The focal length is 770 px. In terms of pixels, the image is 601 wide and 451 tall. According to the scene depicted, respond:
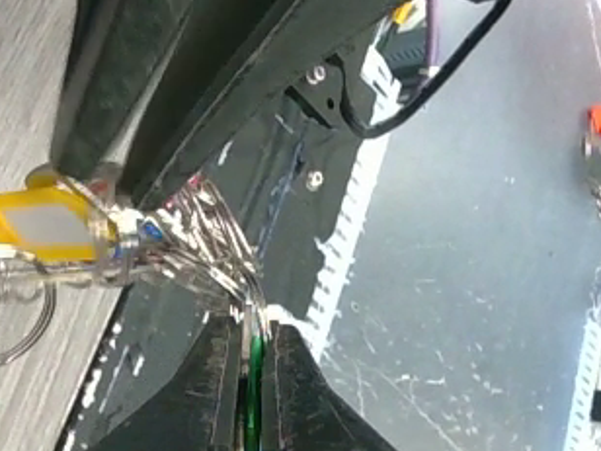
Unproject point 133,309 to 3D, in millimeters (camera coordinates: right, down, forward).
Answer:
(-70, 35, 316)

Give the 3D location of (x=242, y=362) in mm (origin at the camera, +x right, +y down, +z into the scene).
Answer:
(-9, 21, 115)

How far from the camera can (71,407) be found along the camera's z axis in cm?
29.2

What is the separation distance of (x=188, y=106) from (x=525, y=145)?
20.91 inches

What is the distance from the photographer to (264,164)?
1.249ft

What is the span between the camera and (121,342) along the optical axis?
0.312m

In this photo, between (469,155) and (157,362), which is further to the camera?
(469,155)

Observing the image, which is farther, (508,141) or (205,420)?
(508,141)

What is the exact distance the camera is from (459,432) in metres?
0.516

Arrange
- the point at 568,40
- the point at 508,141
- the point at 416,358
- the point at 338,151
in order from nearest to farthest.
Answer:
1. the point at 338,151
2. the point at 416,358
3. the point at 508,141
4. the point at 568,40

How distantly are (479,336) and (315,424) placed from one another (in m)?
0.470

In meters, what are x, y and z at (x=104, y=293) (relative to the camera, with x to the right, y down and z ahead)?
(-0.080, 0.028, 0.305)

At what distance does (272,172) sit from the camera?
1.264 feet

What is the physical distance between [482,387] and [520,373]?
0.201 feet

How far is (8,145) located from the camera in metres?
0.277

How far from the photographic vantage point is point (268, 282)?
0.378m

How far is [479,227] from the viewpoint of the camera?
1.796ft

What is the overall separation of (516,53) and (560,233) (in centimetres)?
15.8

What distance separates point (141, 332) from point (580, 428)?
489 millimetres

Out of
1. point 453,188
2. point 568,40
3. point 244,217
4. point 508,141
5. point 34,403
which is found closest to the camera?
point 34,403

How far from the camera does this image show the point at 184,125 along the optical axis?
4.81 inches

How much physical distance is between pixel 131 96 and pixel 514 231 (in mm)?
512

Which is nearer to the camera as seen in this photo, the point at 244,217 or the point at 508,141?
the point at 244,217
